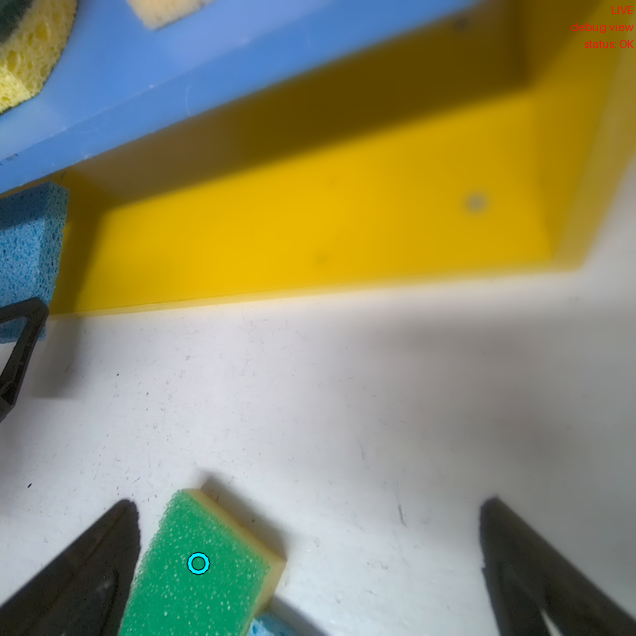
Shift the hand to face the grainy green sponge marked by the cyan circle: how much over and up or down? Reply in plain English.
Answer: The lateral and vertical move bringing the gripper in line with the grainy green sponge marked by the cyan circle is 5.5 centimeters to the left and 10.1 centimeters down.
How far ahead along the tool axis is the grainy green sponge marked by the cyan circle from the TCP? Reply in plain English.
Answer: Moving straight along its axis, the tool tip reaches the level of the grainy green sponge marked by the cyan circle after 4.6 centimeters.
